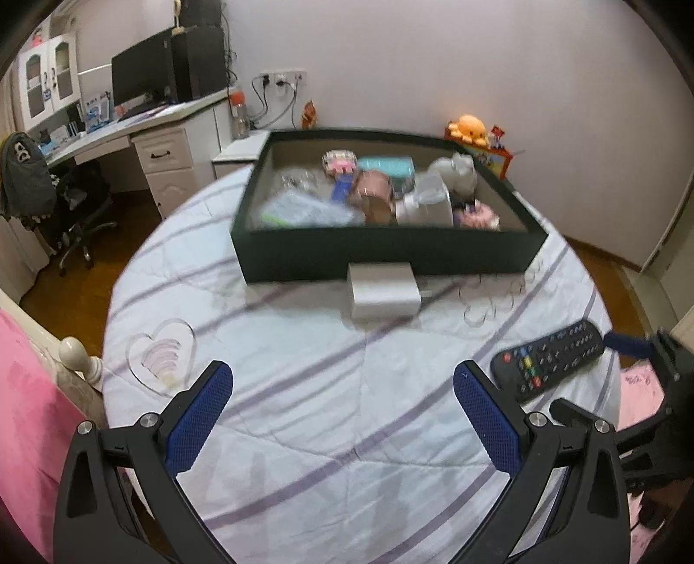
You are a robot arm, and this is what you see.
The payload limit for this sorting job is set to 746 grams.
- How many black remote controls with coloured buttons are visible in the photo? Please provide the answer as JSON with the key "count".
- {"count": 1}
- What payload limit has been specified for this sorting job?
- The specified payload limit is 746 grams.
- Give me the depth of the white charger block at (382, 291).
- 18.9 centimetres
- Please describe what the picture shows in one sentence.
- The picture shows a robotic gripper above a surface covered with a white, striped cloth, on which a dark green box of assorted items stands, with a desk and a monitor in the background.
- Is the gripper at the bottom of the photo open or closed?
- The gripper is open.
